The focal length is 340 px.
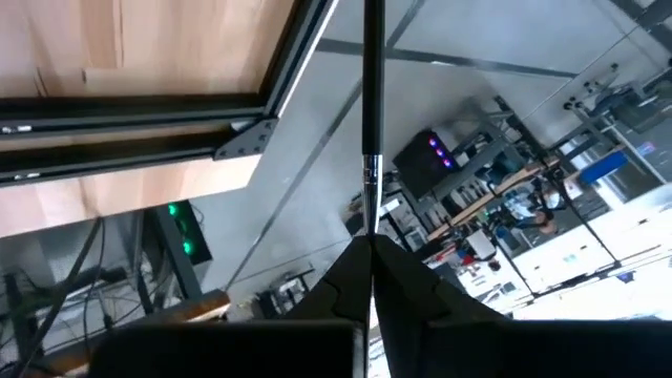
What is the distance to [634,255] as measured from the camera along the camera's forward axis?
3.512 m

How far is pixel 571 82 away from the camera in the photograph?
157.42 inches

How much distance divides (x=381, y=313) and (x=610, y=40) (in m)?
4.619

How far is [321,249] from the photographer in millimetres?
5306

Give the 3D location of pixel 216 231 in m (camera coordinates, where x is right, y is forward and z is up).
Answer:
(-1.058, 2.837, -0.358)

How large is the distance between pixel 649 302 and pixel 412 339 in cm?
467.8

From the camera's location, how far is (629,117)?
12.400 ft

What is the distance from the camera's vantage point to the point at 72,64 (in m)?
0.228

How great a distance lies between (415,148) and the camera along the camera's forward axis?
3306 mm

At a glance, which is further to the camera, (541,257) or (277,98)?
(541,257)

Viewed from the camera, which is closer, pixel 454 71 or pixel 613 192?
pixel 454 71

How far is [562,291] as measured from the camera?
3776 mm

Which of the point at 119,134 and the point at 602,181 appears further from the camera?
the point at 602,181

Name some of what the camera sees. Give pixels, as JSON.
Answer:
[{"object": "thin dark paintbrush", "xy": [370, 95]}, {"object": "silver ferrule", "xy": [369, 172]}]

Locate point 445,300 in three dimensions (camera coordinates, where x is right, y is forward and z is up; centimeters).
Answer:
(1.9, 6.4, -2.1)

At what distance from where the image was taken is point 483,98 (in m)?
3.192

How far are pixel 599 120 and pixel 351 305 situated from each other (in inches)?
195.68

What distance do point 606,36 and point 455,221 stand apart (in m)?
2.360
